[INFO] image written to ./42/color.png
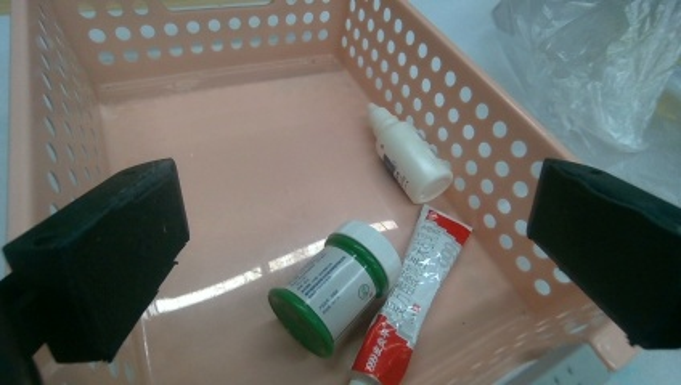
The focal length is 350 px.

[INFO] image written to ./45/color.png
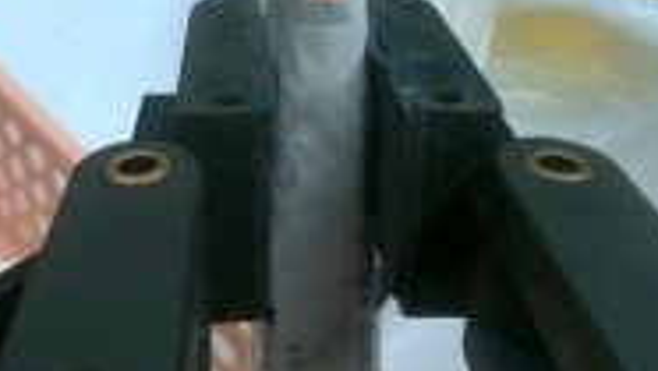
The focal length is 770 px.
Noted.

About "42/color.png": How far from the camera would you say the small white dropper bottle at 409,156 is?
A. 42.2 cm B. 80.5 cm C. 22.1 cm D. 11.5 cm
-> C
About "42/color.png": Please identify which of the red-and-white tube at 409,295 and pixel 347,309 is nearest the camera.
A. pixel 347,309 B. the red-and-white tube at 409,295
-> A
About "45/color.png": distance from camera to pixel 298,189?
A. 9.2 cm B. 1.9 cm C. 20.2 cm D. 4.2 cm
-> A
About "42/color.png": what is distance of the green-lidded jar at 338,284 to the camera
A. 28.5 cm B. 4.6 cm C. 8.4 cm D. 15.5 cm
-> D
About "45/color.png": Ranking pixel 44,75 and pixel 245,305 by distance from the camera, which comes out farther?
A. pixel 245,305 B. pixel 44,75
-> B
